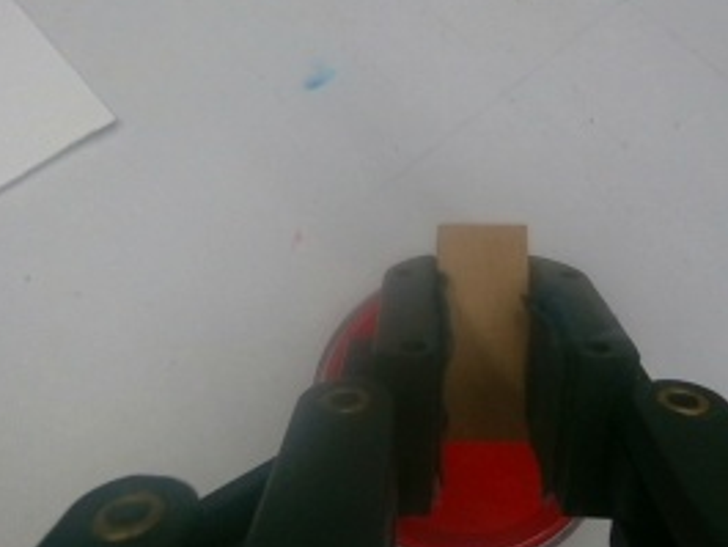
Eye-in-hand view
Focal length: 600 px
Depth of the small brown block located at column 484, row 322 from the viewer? 3.9 inches
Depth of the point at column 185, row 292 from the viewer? 7.1 inches
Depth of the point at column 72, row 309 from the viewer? 7.0 inches
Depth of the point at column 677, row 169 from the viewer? 7.7 inches
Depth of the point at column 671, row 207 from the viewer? 7.5 inches
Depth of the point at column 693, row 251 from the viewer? 7.2 inches
